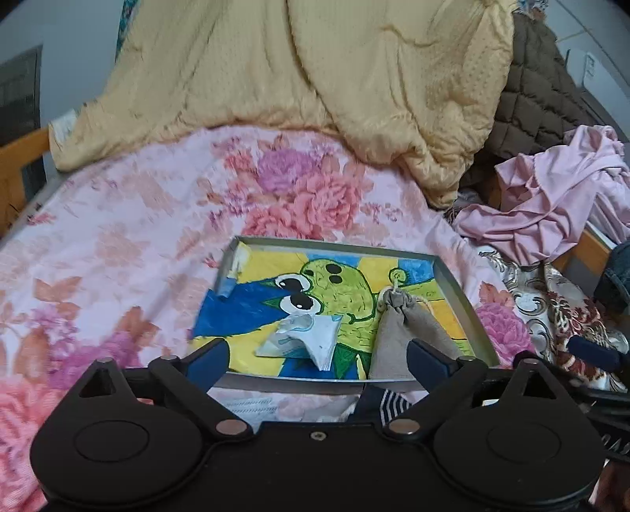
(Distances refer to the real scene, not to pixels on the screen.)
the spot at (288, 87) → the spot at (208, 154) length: 0.272 m
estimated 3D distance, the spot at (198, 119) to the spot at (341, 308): 0.519 m
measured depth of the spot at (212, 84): 0.570 m
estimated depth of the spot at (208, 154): 0.531 m
